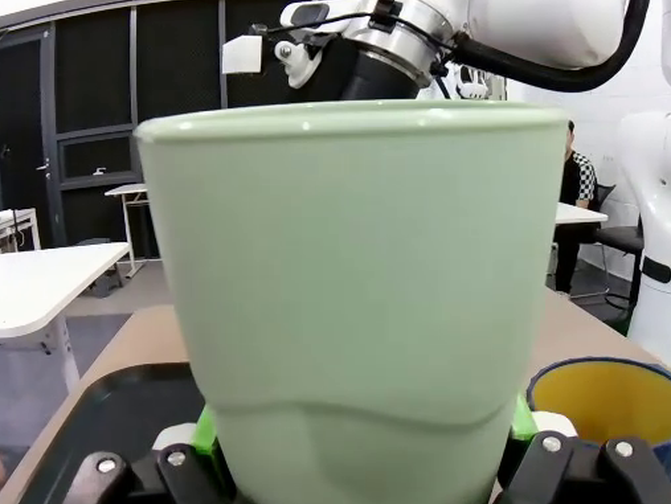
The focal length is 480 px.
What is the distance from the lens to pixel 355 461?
81mm

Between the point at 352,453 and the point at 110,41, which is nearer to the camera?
the point at 352,453

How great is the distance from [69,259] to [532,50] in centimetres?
103.0

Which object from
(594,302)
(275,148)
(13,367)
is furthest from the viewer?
(594,302)

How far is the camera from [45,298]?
722 mm

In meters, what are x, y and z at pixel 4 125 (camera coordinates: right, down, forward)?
(-3.528, -1.321, 4.101)

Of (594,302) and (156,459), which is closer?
(156,459)

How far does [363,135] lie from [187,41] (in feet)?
15.938

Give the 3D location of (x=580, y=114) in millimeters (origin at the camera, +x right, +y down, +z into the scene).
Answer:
(2004, -1137, 3472)

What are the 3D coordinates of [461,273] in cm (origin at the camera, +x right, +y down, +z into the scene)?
(1.8, 0.3, 6.6)

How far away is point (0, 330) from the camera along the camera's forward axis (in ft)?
1.881

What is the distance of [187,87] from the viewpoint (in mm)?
4322

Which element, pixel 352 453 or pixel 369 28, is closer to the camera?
pixel 352 453

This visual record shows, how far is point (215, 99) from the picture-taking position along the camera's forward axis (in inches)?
172.75

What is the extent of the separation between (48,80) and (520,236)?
5.265m

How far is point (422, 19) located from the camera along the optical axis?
0.317 meters

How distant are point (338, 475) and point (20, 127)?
5398 millimetres

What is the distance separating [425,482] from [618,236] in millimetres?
2944

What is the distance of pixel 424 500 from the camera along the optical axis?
87 millimetres

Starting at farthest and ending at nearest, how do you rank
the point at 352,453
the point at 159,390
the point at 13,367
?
the point at 13,367 → the point at 159,390 → the point at 352,453

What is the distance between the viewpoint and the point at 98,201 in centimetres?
441.6

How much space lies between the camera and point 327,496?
86 mm

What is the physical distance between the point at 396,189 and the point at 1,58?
568.1cm
